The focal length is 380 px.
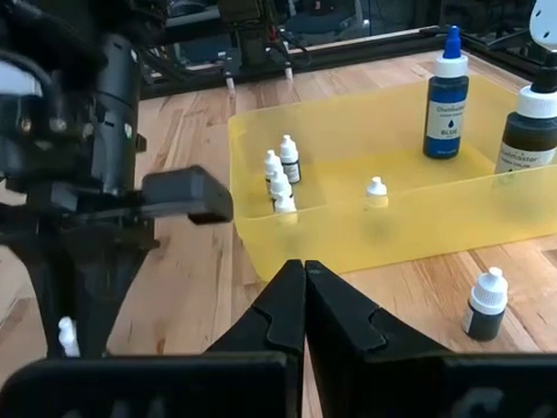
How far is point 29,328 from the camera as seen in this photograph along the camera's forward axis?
0.918 ft

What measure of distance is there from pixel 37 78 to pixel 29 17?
0.082 ft

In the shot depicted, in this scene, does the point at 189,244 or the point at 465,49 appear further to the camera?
the point at 465,49

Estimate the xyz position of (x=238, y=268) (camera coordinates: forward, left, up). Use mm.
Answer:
(299, 32, -47)

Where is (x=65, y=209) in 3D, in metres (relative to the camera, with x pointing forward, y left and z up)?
(0.187, 0.107, 0.000)

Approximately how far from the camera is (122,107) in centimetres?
19.6

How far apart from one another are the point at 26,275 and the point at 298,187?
10.47 inches

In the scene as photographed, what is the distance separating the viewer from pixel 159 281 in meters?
0.301

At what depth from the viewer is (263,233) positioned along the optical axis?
248mm

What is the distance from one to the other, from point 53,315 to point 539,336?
273mm

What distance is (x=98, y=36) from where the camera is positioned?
18.7cm

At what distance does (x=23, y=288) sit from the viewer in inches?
12.53

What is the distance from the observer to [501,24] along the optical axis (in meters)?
0.666

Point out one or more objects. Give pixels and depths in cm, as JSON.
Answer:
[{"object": "dark bottle", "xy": [533, 128], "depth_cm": 25.8}, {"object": "tall blue bottle", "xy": [449, 102], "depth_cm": 35.3}, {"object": "yellow tray", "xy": [543, 191], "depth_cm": 24.9}]

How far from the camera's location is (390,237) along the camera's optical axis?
0.853 ft

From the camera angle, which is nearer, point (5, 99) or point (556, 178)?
point (5, 99)

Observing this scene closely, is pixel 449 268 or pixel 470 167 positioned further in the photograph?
pixel 470 167

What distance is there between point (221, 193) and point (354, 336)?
0.163m
